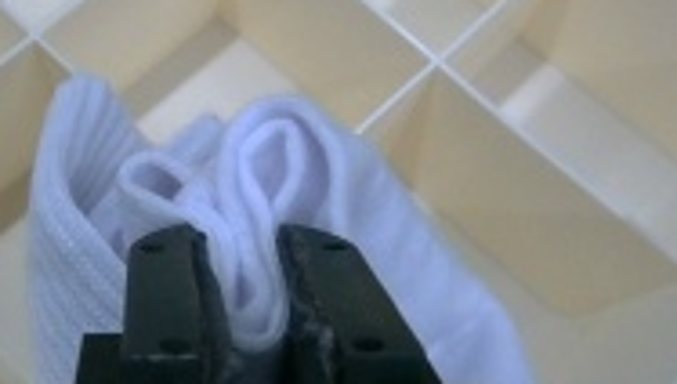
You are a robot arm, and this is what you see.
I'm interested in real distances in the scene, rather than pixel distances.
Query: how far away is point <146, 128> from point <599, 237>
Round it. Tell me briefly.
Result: roughly 4 inches
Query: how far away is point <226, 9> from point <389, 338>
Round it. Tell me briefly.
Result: roughly 6 inches
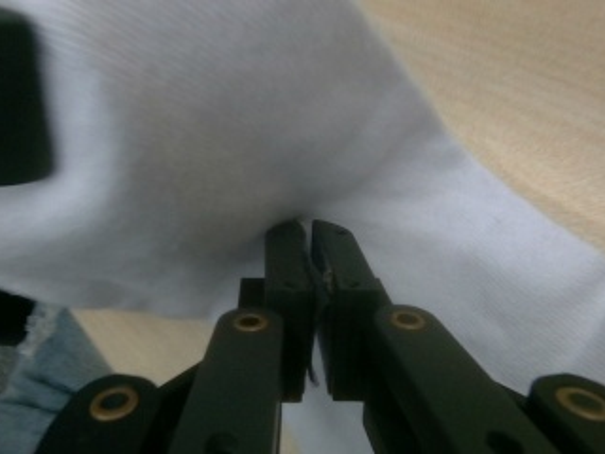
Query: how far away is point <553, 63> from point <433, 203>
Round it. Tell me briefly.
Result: roughly 2 inches
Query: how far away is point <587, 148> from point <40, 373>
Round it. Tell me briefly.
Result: roughly 10 inches
